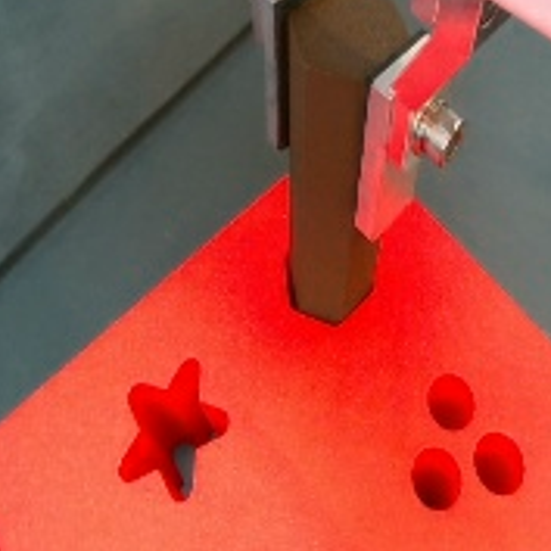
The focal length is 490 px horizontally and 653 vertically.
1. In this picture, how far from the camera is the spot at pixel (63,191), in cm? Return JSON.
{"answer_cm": 28.2}
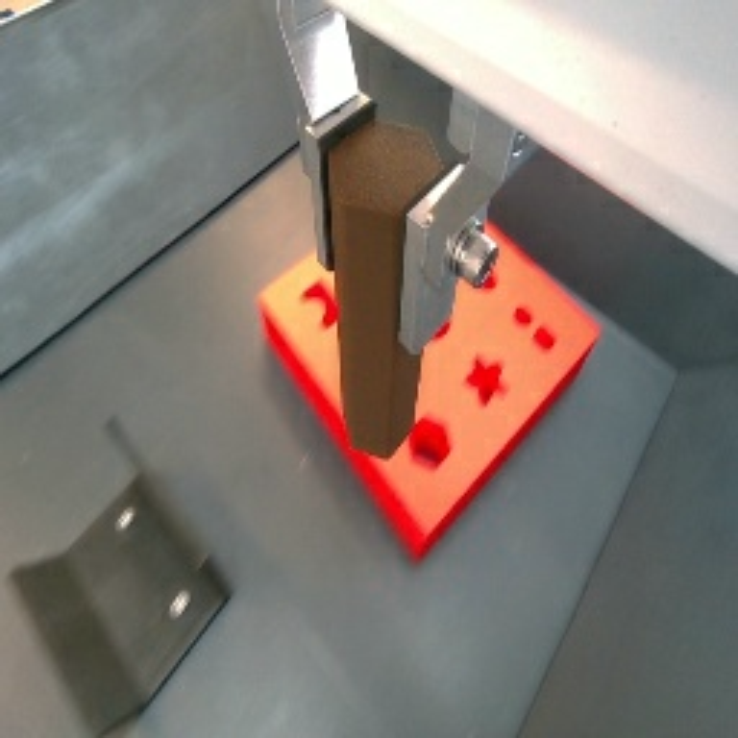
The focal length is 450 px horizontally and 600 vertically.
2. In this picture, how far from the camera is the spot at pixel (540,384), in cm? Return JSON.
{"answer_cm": 39.2}
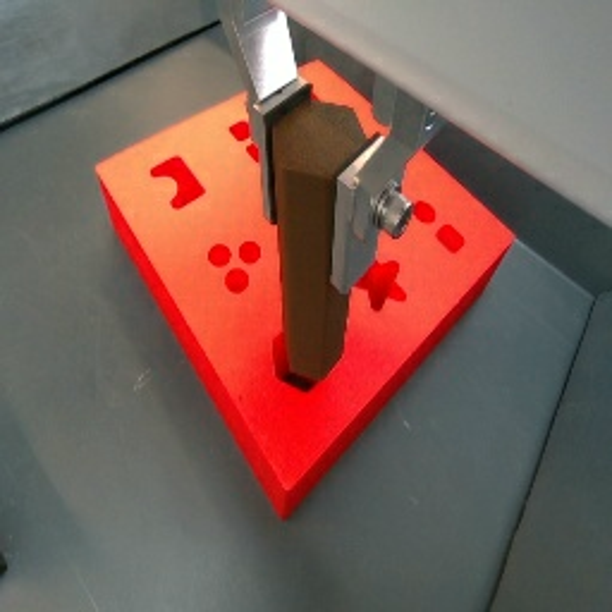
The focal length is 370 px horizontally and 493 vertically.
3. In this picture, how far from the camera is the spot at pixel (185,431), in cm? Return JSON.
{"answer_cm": 24.6}
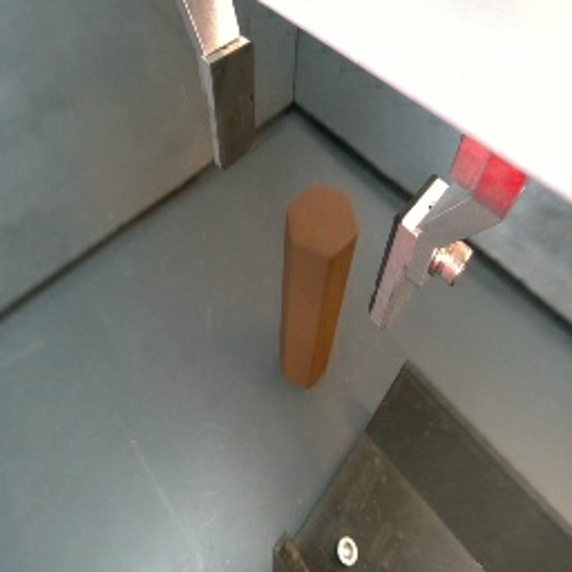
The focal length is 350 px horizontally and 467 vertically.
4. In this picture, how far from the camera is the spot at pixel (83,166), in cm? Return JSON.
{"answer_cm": 25.4}
